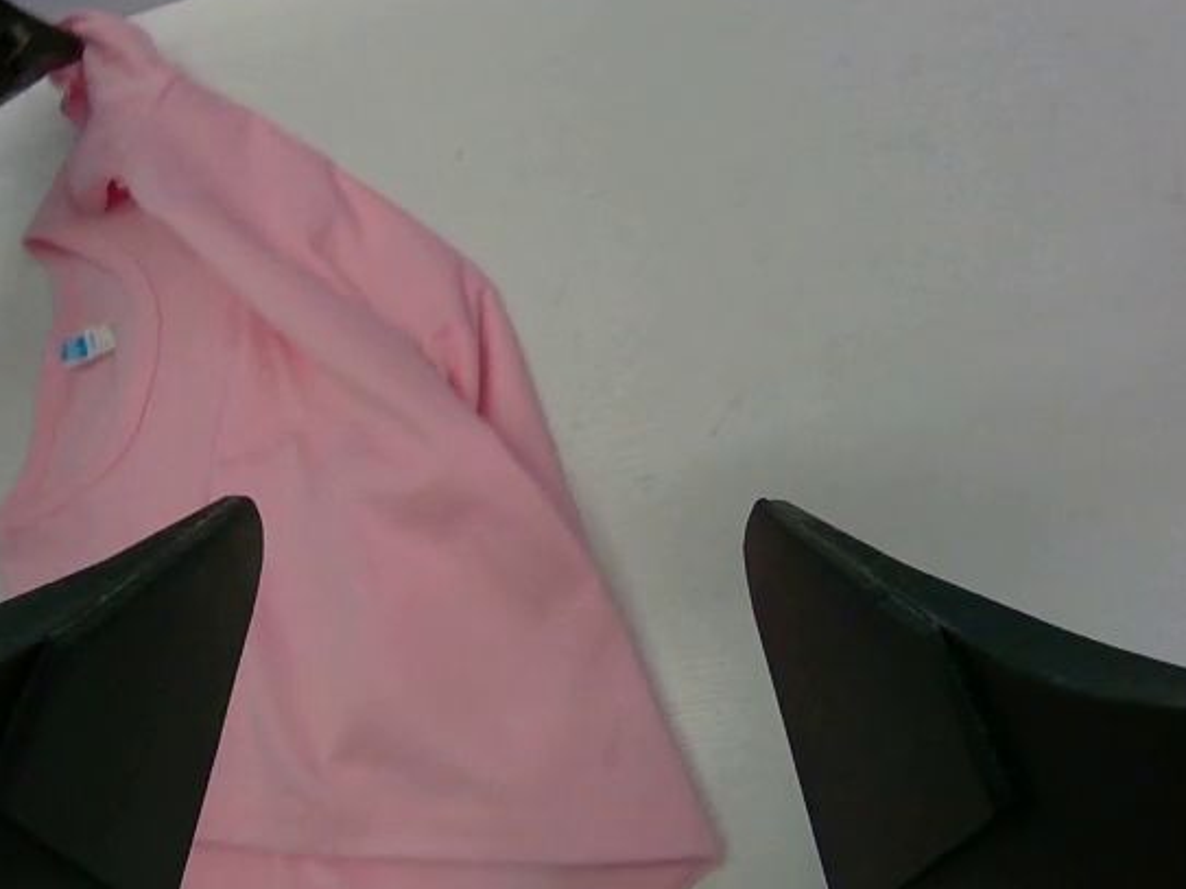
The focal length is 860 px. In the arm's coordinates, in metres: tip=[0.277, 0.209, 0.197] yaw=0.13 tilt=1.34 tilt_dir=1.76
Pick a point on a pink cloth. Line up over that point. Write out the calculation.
Pink cloth: at (451, 750)
Going straight down, the gripper lands at: (635, 676)
Offset right in the image ≈ -0.072 m
Offset up in the image ≈ -0.024 m
Image right, in the arm's axes = (cos(yaw), sin(yaw)) = (cos(0.13), sin(0.13)) = (0.992, 0.130)
Image up, in the arm's axes = (-sin(yaw), cos(yaw)) = (-0.130, 0.992)
Move = offset right × image right + offset up × image up = -0.072 × (0.992, 0.130) + (-0.024) × (-0.130, 0.992) = (-0.068, -0.033) m
New position = tip + move = (0.277, 0.209) + (-0.068, -0.033) = (0.209, 0.176) m
Distance to move = √((-0.068)² + (-0.033)²) = 0.076 m
Lined up before the move (within 0.02 m)? 0.076 ≥ 0.02, so no
